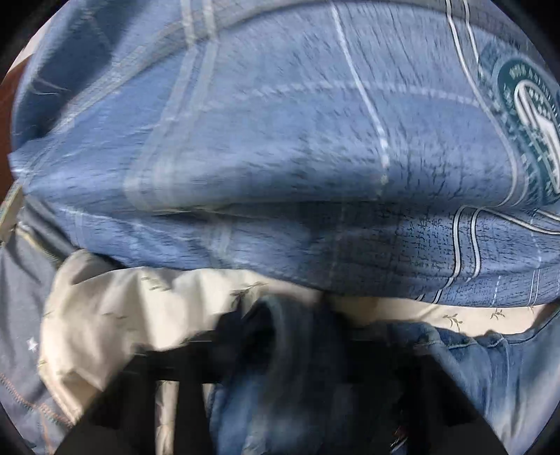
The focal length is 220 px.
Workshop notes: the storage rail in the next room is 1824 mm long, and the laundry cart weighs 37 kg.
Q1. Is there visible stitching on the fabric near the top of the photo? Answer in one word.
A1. Yes

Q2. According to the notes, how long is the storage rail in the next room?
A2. The storage rail is 1824 mm long.

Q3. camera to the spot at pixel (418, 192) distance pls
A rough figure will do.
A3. 0.08 metres.

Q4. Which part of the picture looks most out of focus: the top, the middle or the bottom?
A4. The bottom

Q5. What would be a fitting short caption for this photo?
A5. Folded denim and patterned cream fabric

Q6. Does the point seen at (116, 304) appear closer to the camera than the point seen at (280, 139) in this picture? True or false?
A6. False.

